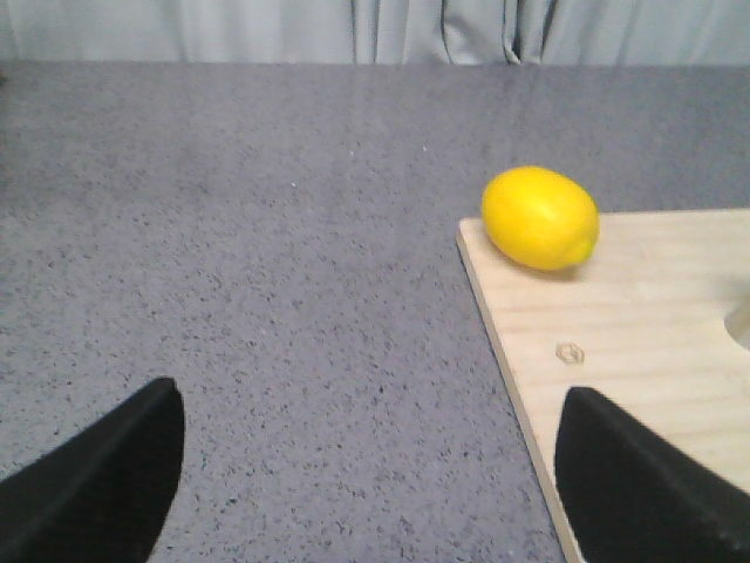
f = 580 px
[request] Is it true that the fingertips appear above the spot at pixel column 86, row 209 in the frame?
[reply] Nope.
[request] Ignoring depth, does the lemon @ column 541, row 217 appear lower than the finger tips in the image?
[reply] Nope.
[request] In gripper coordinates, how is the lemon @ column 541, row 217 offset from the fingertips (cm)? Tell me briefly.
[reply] You'd move 11 centimeters right, 4 centimeters down and 27 centimeters forward.
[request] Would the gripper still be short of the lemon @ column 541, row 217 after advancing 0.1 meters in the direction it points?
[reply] Yep.
